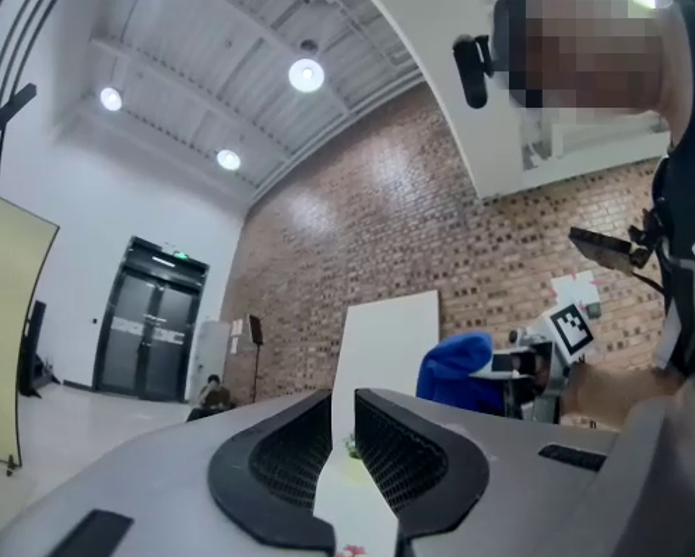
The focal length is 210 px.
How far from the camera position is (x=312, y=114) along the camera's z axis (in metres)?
3.938

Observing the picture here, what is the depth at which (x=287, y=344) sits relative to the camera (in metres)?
2.609

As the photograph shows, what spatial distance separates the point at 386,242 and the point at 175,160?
5.769 m

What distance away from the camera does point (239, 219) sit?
5517mm

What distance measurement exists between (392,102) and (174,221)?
5.263 meters

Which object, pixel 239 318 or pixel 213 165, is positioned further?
pixel 213 165

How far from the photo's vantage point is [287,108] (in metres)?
3.810

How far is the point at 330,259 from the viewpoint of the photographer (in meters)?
2.626

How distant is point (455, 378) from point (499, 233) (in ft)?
5.700

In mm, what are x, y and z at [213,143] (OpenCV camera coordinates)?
(-3416, -3507, 4400)

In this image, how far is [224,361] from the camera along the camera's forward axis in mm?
3676

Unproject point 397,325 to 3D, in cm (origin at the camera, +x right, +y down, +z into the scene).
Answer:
(41.5, 38.4, 169.6)

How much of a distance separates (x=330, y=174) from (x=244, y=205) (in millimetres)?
3537

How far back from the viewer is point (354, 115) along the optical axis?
3.674 metres

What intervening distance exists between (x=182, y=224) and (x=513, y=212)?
6.018 metres

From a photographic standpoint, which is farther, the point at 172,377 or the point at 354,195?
the point at 172,377

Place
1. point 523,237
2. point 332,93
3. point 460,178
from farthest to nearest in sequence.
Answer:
point 332,93
point 460,178
point 523,237

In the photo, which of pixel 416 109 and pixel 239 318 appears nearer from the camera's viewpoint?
pixel 416 109

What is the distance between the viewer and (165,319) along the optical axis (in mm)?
3712

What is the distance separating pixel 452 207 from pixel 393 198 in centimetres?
71.9

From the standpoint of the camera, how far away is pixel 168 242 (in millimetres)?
3952

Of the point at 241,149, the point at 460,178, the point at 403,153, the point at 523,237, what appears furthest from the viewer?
the point at 241,149

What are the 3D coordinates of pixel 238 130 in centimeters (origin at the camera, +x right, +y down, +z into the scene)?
(-258.4, -356.7, 418.6)
